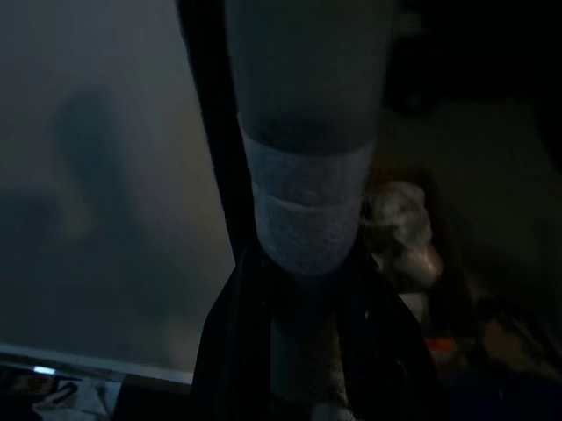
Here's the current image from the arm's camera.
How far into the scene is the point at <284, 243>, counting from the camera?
The point at <284, 243> appears at a camera distance of 71 mm.

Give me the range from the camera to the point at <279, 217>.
The camera is separated from the point at <279, 217> by 66 mm.

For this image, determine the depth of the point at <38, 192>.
The distance from the camera to the point at <38, 192> is 303 mm.

